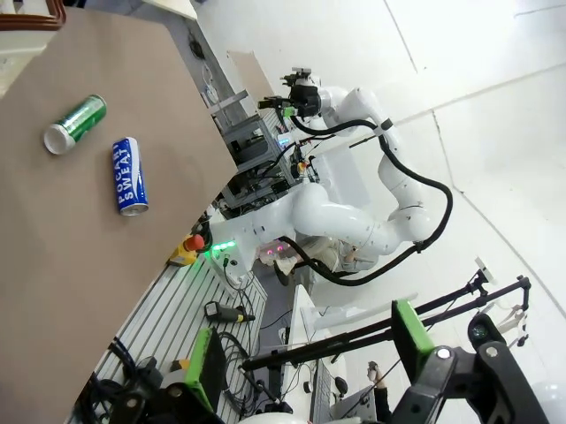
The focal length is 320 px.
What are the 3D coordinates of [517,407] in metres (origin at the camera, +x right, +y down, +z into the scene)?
(0.073, 0.059, 0.067)

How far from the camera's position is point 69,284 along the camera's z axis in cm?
35.5

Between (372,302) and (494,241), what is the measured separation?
1.486 metres

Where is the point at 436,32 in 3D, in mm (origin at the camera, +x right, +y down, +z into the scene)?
(1970, -2406, 3330)

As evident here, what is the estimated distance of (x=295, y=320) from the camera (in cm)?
118.0

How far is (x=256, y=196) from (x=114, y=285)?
2.462 meters

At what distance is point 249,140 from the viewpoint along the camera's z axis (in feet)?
9.642

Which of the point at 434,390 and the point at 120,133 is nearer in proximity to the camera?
the point at 434,390

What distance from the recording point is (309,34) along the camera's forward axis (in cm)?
376.9

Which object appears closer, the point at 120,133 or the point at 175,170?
the point at 120,133

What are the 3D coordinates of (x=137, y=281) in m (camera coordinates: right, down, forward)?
(-0.244, 0.106, 0.487)

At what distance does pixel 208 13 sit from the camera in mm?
3852

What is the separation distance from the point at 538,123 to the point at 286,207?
450.7cm

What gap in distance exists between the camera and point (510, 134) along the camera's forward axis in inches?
140.84

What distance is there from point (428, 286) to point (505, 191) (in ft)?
5.805

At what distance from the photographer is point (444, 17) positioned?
10.486 feet

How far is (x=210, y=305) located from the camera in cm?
85.7

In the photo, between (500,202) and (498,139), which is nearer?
(500,202)

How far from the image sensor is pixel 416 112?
3.885 meters

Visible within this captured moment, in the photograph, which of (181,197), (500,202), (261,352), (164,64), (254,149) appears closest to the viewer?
(181,197)

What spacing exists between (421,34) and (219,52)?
2797 millimetres

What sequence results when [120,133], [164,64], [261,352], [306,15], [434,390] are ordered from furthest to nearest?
[306,15]
[261,352]
[164,64]
[120,133]
[434,390]

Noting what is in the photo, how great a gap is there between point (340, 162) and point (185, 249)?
2.068 meters
